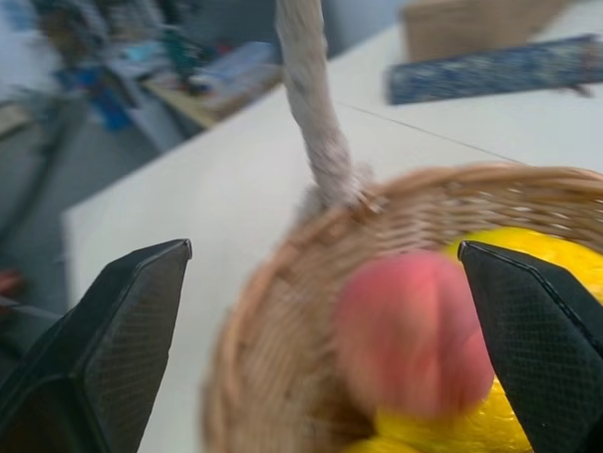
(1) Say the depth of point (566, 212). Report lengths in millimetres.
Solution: About 184 mm.
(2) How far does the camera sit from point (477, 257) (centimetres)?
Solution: About 9.7 cm.
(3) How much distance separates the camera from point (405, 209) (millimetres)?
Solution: About 216 mm.
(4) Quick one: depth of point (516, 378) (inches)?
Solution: About 3.1 in.
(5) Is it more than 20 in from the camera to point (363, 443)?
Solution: No.
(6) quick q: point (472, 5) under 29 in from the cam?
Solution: Yes.
